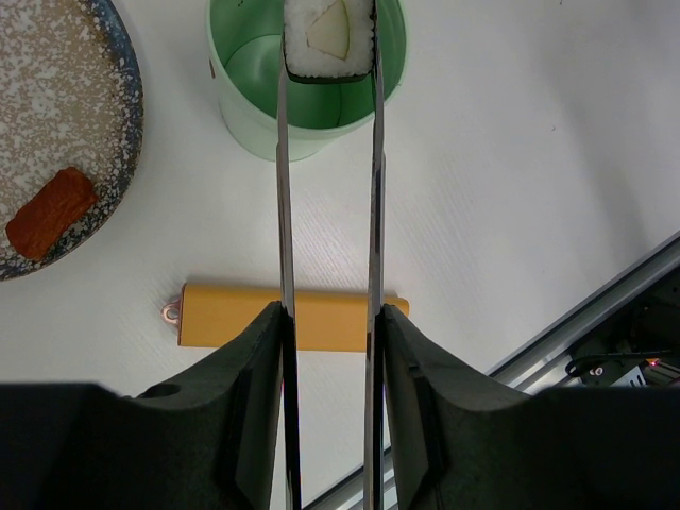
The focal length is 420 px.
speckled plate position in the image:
(96, 138)
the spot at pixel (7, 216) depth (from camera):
31 cm
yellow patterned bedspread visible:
0
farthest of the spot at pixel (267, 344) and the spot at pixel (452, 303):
the spot at pixel (452, 303)
